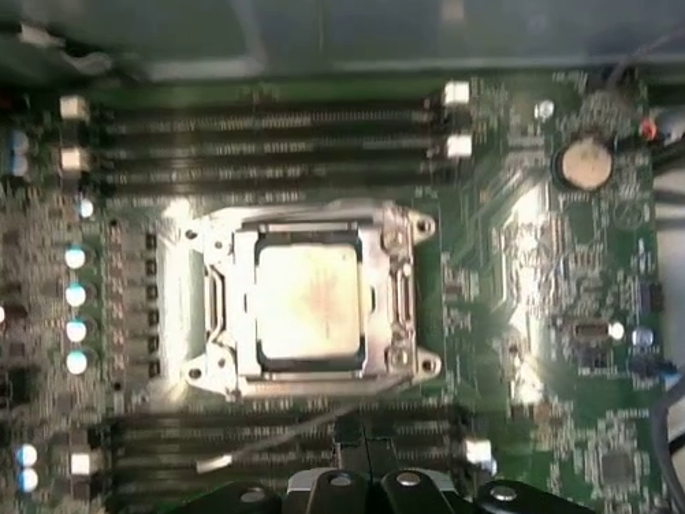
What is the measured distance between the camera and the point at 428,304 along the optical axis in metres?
0.221

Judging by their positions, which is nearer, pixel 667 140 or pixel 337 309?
pixel 337 309

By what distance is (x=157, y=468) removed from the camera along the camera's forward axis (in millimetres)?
216

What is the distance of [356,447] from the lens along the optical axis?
13.7 cm

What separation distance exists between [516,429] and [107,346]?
0.552 feet

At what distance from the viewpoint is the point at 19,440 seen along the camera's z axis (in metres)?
0.216

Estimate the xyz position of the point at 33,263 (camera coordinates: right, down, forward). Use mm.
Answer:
(-126, 3, 217)

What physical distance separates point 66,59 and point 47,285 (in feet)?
0.292

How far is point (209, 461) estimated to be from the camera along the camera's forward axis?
216 mm

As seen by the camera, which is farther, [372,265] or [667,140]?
[667,140]

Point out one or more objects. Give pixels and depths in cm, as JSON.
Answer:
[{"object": "cpu cover", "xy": [312, 231], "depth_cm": 21.5}, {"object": "thin locking lever", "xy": [265, 444], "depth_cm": 21.7}, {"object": "green motherboard", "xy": [551, 298], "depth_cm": 22.3}]

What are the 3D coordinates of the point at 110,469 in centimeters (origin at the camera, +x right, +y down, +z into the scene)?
(-9.0, 8.3, 21.0)

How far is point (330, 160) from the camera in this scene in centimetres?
21.9

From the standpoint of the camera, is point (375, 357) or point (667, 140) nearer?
point (375, 357)

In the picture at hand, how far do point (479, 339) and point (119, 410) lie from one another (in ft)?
0.484

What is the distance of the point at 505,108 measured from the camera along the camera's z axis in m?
0.223

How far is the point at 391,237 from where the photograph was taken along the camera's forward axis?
215 mm

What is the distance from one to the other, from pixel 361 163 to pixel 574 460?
14.7cm
